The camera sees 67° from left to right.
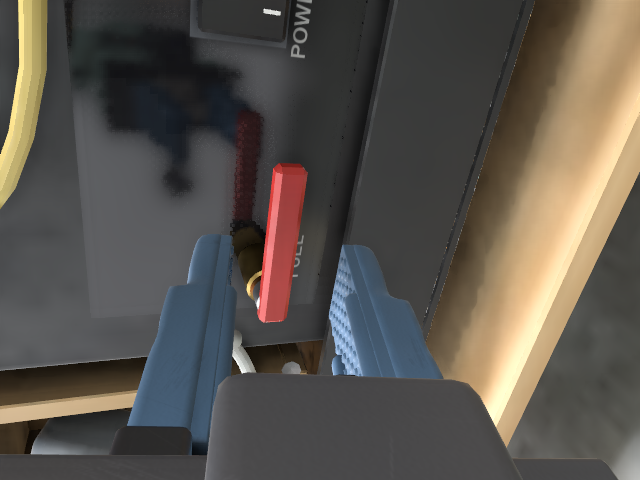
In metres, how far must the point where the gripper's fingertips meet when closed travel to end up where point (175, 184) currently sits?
0.077

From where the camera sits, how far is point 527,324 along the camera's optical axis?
0.250 metres

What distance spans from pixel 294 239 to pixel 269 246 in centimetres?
1.0

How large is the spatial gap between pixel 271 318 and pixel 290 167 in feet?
0.218

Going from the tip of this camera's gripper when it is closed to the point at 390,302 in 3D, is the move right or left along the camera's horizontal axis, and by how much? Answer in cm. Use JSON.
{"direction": "right", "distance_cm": 3.0}

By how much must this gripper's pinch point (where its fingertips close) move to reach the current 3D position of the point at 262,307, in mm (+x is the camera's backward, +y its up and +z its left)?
(-43, -16, 12)

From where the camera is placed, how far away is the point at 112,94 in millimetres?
181

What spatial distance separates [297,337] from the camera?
0.270m

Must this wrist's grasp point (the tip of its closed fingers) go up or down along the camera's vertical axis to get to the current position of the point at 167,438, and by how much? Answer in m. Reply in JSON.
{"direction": "down", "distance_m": 0.021}

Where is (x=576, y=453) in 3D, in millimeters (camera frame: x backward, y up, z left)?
(-384, -171, -205)

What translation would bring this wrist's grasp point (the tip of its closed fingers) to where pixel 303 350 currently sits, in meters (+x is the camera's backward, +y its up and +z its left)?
(-0.330, -0.100, 0.005)

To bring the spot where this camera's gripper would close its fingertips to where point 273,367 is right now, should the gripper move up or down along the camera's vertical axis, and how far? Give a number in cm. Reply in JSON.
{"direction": "down", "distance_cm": 6.3}

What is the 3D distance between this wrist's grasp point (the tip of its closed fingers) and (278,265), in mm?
33

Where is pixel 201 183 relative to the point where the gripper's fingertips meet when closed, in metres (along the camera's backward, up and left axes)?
(-0.051, 0.036, 0.039)

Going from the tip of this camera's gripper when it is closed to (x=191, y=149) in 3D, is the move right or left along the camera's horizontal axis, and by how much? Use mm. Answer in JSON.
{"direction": "left", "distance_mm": 41}

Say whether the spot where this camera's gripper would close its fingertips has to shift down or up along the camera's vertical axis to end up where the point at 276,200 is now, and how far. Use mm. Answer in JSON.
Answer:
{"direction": "up", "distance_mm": 26}

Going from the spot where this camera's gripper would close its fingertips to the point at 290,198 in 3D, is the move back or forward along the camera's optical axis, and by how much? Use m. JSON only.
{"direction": "forward", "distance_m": 0.020}

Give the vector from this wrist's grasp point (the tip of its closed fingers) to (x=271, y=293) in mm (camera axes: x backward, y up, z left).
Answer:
(-39, -10, 8)

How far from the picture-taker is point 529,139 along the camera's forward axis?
0.246 m
